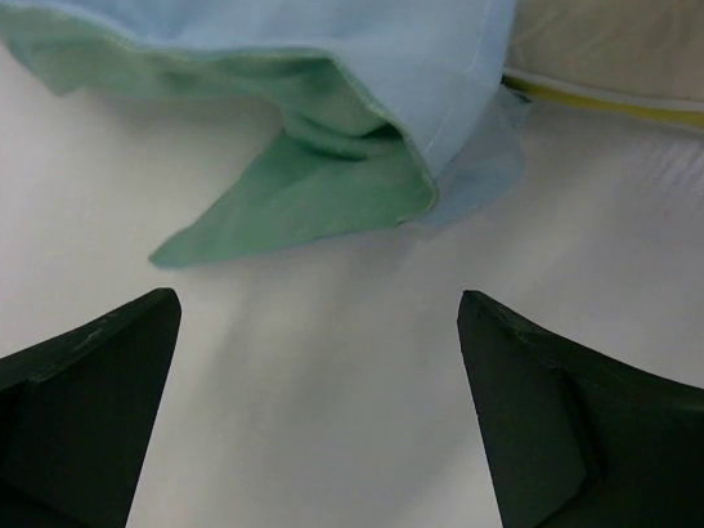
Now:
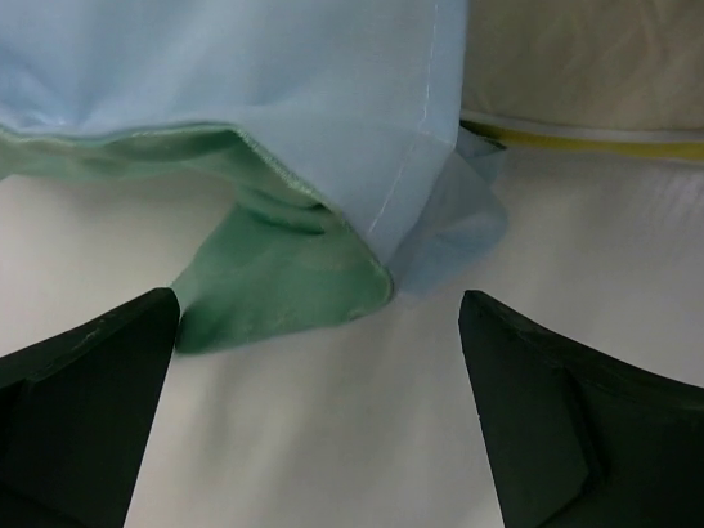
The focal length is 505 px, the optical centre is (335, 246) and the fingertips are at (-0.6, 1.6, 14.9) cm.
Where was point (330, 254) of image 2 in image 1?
[377, 175]
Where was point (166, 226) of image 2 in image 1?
[212, 147]
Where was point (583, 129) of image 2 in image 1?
[604, 91]
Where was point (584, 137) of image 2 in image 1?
[604, 98]
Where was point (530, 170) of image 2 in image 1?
[546, 124]
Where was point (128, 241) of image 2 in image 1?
[174, 158]
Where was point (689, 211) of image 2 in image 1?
[679, 177]
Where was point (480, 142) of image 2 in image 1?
[509, 94]
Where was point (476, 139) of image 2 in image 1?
[506, 91]
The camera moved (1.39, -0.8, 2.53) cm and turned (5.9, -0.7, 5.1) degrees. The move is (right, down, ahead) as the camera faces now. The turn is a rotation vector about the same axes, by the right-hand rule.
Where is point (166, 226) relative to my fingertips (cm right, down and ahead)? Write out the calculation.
In image 1: (212, 147)
Lens distortion: small
With the camera's turn undone = (212, 147) rotated by (-5.9, 0.7, -5.1) degrees = (214, 211)
Disparity in x = 214 − 166 = 48 px
Pixels from centre = 214 − 335 = -121 px
Depth = (focal length × move right − pixels from centre × move ahead) ÷ disparity = (505 × 1.39 − (-121) × 2.53) ÷ 48 = (701.95 − (-306.13)) ÷ 48 = 1008.08 ÷ 48 = 21.0 cm
Right of the camera = (x − centre x) × depth ÷ focal length = (166 − 335) × 21.0 ÷ 505 = -7.0 cm
Down from the camera = (y − centre y) × depth ÷ focal length = (226 − 246) × 21.0 ÷ 505 = -0.8 cm
From the fingertips = (right, down, depth) − fingertips = (-7.0, -0.8, 21.0) − (-0.6, 1.6, 14.9) = (-6.4, -2.4, 6.1) cm
Is that point where the fingertips would close? no
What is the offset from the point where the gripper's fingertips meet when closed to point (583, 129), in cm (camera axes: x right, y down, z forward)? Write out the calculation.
In image 1: (604, 91)
Lens distortion: small
With the camera's turn undone = (604, 91) rotated by (-5.9, 0.7, -5.1) degrees = (592, 123)
Disparity in x = 592 − 583 = 9 px, too small to triangulate
Depth ≈ 13.0 cm
Right of the camera = (x − centre x) × depth ÷ focal length = (583 − 335) × 13.0 ÷ 505 = 6.4 cm
Down from the camera = (y − centre y) × depth ÷ focal length = (129 − 246) × 13.0 ÷ 505 = -3.0 cm
From the fingertips = (right, down, depth) − fingertips = (6.4, -3.0, 13.0) − (-0.6, 1.6, 14.9) = (7.0, -4.6, -1.9) cm
Is that point where the fingertips would close? no
